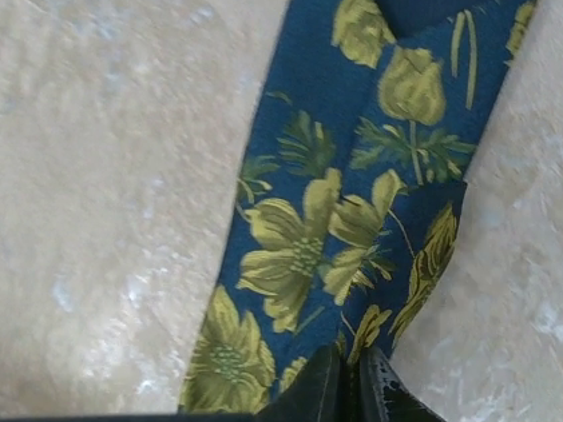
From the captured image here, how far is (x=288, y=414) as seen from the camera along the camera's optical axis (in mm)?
94

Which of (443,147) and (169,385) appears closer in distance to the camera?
(443,147)

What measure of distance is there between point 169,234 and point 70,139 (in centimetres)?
4.6

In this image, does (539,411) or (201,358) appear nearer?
(539,411)

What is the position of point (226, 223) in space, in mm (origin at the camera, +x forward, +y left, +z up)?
(191, 17, -4)

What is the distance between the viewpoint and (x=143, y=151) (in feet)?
0.644

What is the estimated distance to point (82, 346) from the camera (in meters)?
0.211

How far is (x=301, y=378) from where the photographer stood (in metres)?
0.118

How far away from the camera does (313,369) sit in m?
0.123

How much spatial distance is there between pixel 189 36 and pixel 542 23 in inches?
4.20

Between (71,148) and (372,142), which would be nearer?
(372,142)

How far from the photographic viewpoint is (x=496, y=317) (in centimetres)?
16.8

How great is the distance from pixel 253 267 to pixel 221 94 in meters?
0.055

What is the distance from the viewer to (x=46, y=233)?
21.0 centimetres

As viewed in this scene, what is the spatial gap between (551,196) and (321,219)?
6.8 cm

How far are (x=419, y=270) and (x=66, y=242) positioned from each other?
0.397 feet

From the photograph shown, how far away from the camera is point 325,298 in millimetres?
175

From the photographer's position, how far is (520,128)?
6.34 inches

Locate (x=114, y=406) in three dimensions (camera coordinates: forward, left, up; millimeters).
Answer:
(210, 57, -68)

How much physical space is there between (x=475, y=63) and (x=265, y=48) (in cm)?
6.4

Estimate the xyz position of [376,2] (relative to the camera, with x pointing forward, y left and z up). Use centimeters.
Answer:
(16.8, -2.8, 6.1)
